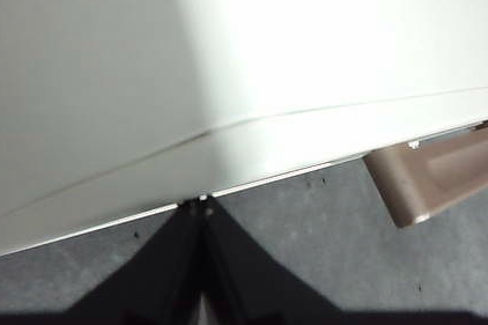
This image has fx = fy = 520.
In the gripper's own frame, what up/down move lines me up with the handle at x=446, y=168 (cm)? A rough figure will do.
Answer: 2 down
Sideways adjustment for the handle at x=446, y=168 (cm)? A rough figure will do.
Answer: 9 to the right
